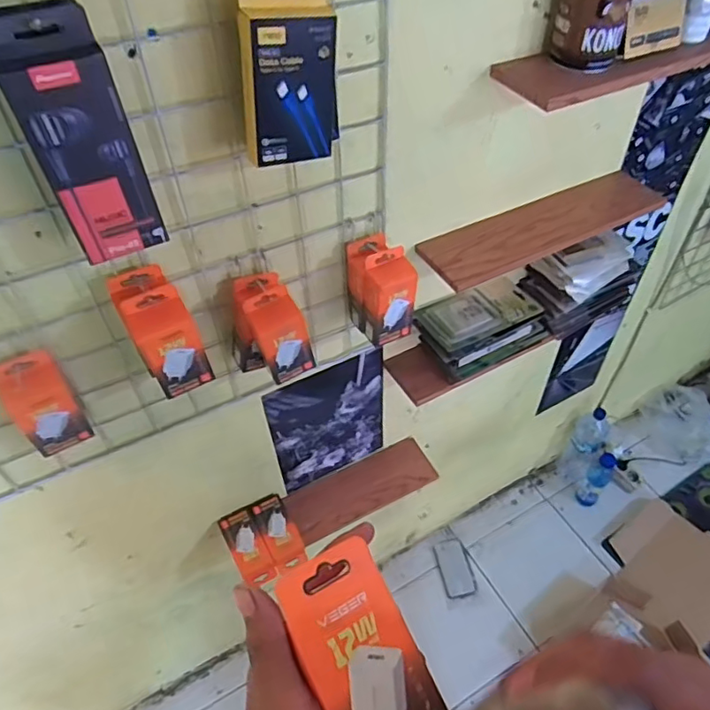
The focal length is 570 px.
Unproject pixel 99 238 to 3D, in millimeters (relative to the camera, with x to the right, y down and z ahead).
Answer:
(-214, -98, 496)

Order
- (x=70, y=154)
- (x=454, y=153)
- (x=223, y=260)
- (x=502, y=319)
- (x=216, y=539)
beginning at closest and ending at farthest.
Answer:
(x=70, y=154) → (x=223, y=260) → (x=454, y=153) → (x=502, y=319) → (x=216, y=539)

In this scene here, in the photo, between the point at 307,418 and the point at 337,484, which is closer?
the point at 307,418

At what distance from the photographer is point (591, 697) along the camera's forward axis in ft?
0.592

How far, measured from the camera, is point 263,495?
98.7 cm

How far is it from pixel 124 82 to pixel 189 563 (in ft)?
2.574

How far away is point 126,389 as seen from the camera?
690 mm

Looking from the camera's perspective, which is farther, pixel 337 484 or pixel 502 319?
pixel 337 484

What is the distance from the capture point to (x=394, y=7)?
0.553 meters

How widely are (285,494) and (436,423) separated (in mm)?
355

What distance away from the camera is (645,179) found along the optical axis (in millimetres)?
952

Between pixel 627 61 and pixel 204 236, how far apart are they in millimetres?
528

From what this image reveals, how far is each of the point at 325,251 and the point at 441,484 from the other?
0.874 metres

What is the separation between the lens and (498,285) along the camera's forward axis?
0.911m

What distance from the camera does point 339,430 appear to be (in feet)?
3.179

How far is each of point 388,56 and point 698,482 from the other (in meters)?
1.593

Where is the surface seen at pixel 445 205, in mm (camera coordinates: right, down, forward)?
(121, -198, 758)

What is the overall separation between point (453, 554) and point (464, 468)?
263 millimetres

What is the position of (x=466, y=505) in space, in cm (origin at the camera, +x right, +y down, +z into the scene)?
(30.5, 41.1, 151.3)

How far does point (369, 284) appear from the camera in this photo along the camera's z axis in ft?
2.272

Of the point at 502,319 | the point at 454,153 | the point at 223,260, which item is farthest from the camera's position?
the point at 502,319

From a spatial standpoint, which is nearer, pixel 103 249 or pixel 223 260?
pixel 103 249

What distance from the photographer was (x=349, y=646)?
26.9cm
